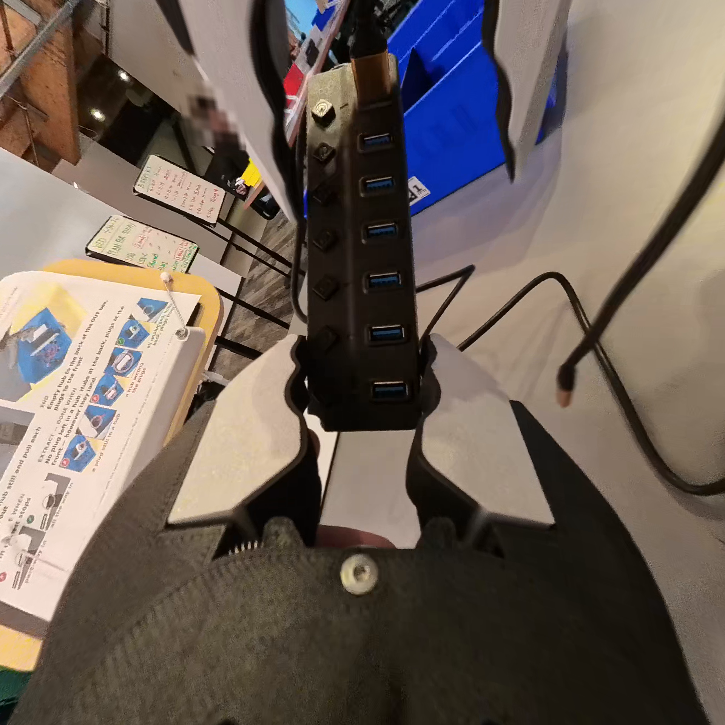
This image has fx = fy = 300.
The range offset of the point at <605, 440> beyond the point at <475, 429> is 8.7 cm.
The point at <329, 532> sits 18.4 cm from the camera.
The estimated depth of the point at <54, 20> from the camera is 331.2 cm.
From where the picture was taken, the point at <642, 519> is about 14.6 cm away.
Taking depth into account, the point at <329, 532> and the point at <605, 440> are 16.6 cm apart.
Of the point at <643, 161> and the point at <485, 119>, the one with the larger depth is the point at <485, 119>.
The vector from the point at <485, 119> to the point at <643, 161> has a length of 12.4 cm.
